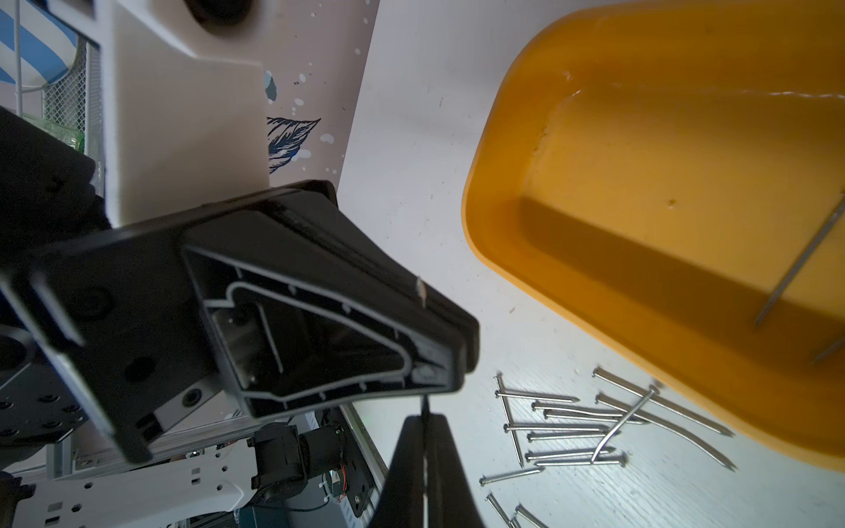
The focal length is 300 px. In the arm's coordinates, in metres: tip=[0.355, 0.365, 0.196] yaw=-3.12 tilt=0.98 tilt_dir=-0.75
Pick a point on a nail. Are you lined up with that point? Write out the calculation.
Nail: pixel (526, 471)
Where the gripper would land if lowered vertically: (608, 363)
Offset right in the picture ≈ -0.072 m
Offset up in the picture ≈ -0.094 m
Picture right, in the arm's axes = (cos(yaw), sin(yaw)) = (cos(-3.12), sin(-3.12)) = (-1.000, -0.022)
Picture up, in the arm's axes = (-sin(yaw), cos(yaw)) = (0.022, -1.000)
Move = offset right · picture right + offset up · picture up = -0.072 · (-1.000, -0.022) + (-0.094) · (0.022, -1.000) = (0.070, 0.096) m
Target = tip + move = (0.355, 0.365) + (0.070, 0.096) = (0.425, 0.461) m
Distance to move = √(0.070² + 0.096²) = 0.119 m
Lined up (within 0.02 m)? 0.119 ≥ 0.02, so no
